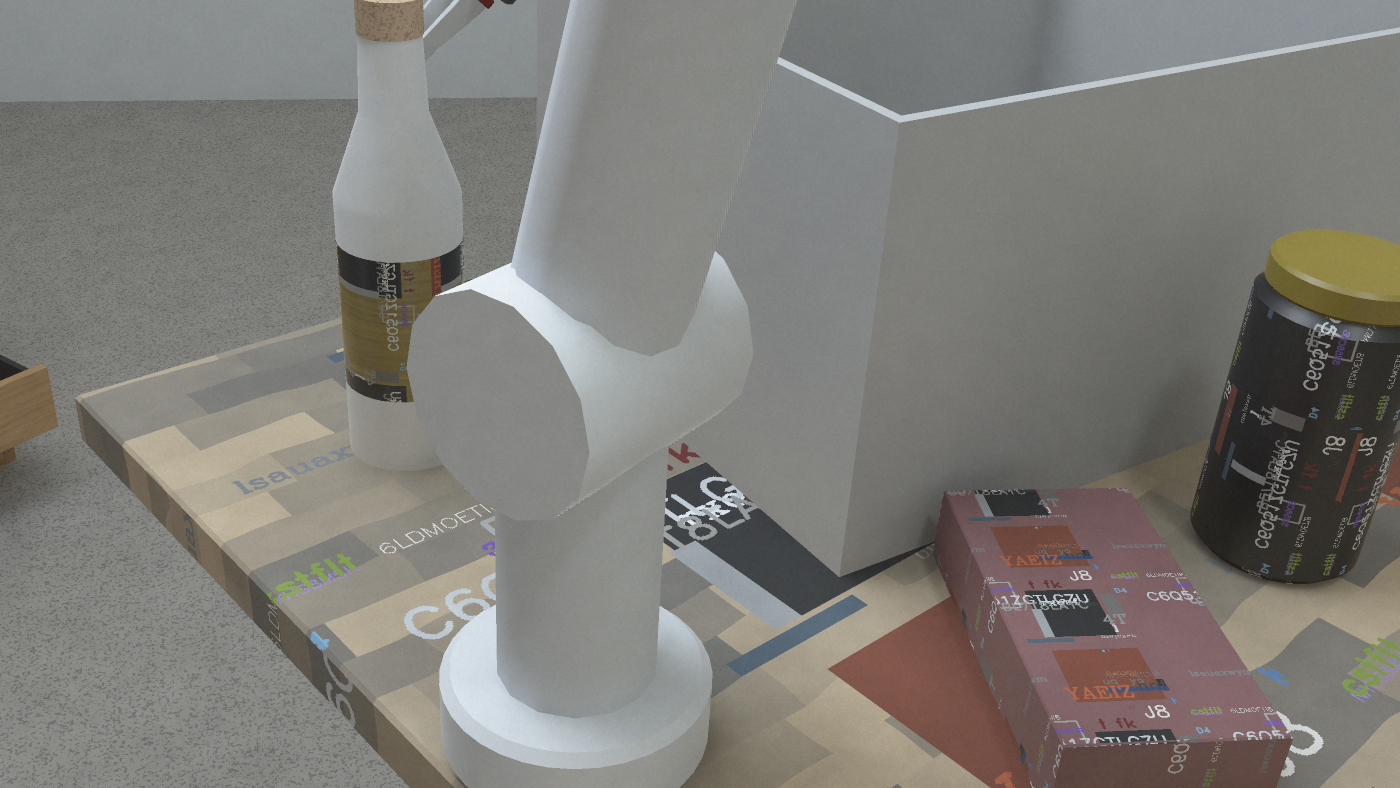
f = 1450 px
need distance pixel (x=953, y=365) to the bottle at (x=392, y=233)
(in millimetres)
Answer:
262
Let me know the depth of pixel (x=477, y=111). (in millimetres)
Answer:
3328
I want to know how far the box at (x=1101, y=645) is from the camera. (in millimetres)
Answer:
582
Checking: how far is the bottle at (x=392, y=233) from my camera right now in millimetres?
Answer:
665
Is the camera more than 400 millimetres away from pixel (x=953, y=365)? Yes or no?
Answer:
yes
The jar at (x=1306, y=411) and the box at (x=1101, y=645): distance in millimetres?
Answer:
154
